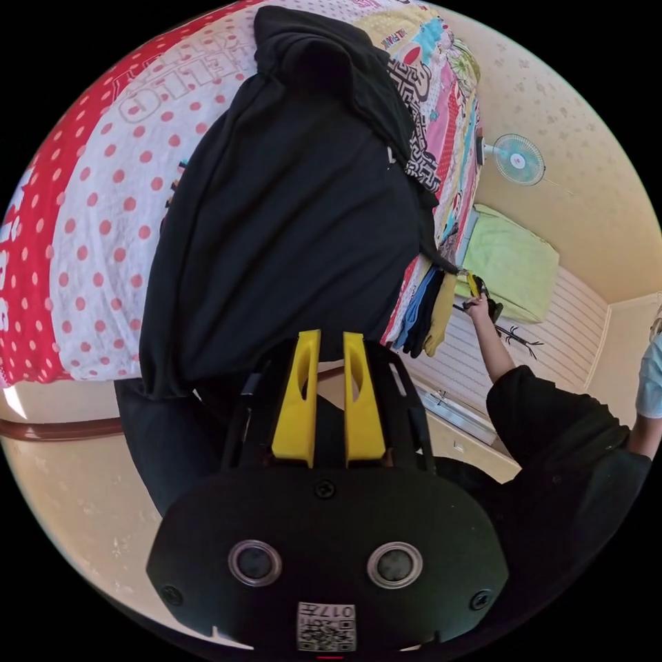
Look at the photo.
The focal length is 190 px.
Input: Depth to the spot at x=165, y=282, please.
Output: 0.096 metres
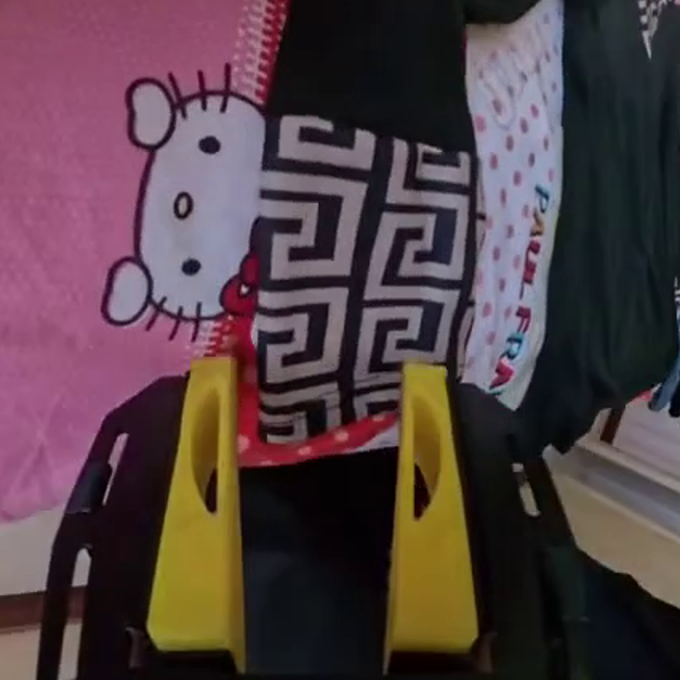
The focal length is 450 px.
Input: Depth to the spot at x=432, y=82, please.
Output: 0.173 metres
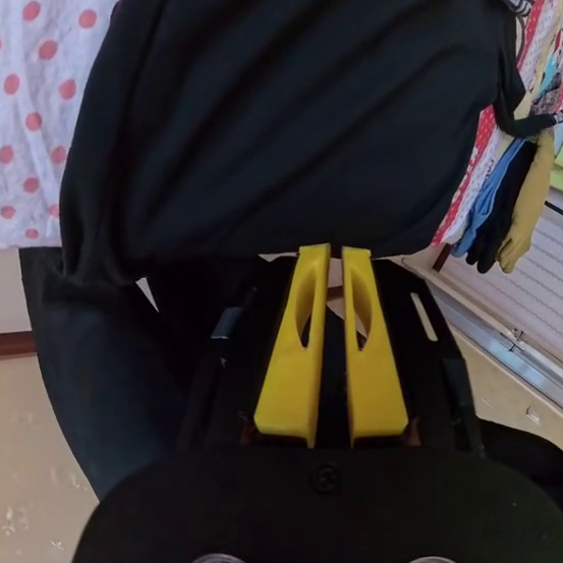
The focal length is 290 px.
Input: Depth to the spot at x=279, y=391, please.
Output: 0.073 metres
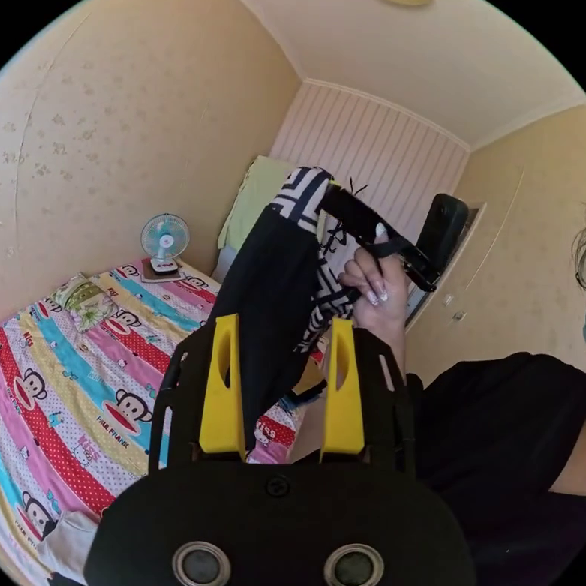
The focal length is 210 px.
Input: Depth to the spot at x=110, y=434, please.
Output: 0.461 metres
